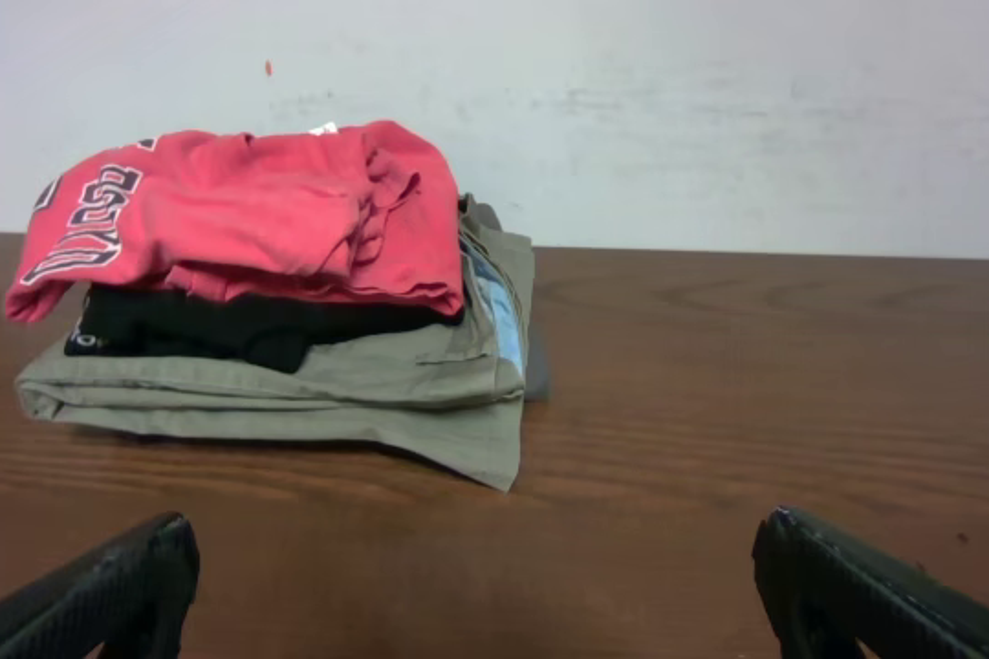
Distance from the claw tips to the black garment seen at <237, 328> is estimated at 27.3 cm.
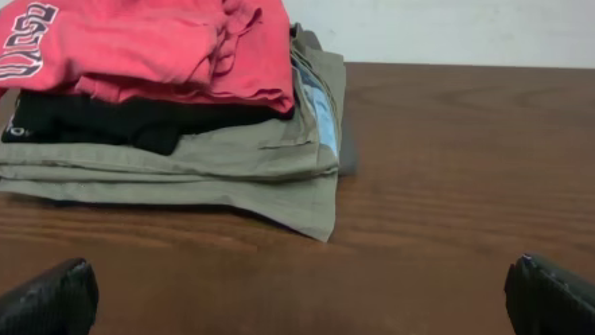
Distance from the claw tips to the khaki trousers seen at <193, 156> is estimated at 25.4 cm.
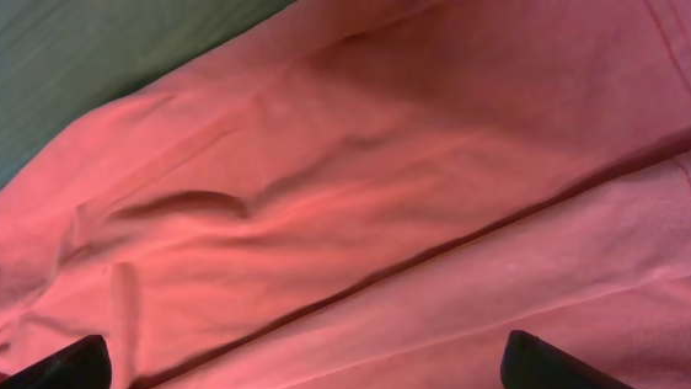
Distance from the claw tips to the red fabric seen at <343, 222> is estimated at 13.1 cm.
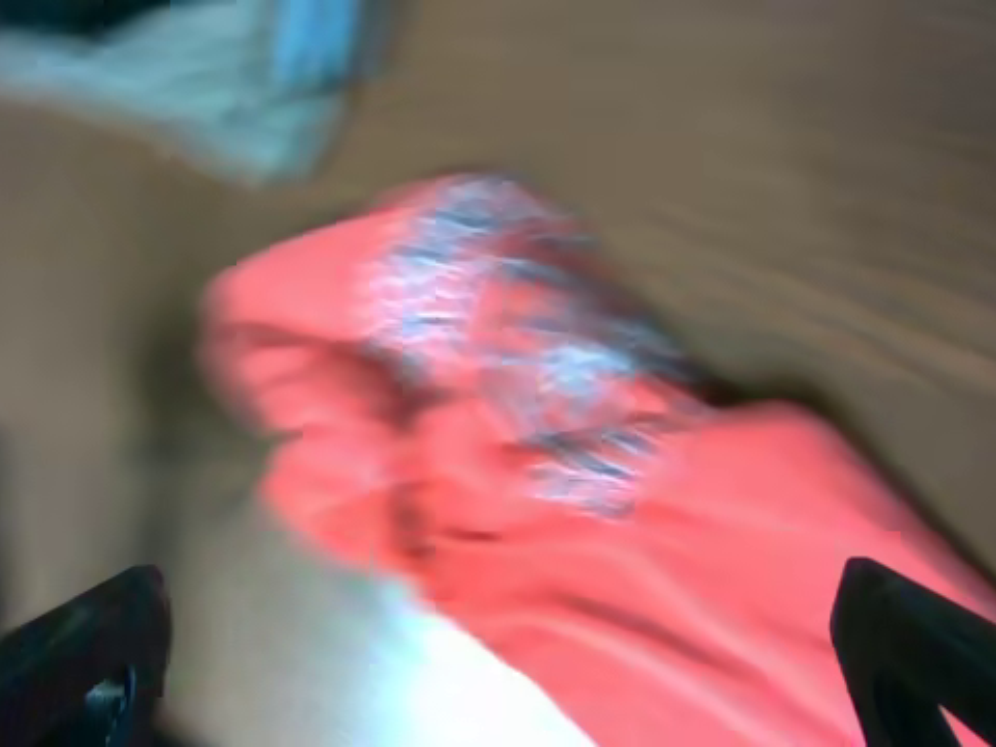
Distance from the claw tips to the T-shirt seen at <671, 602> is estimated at 29.8 cm.
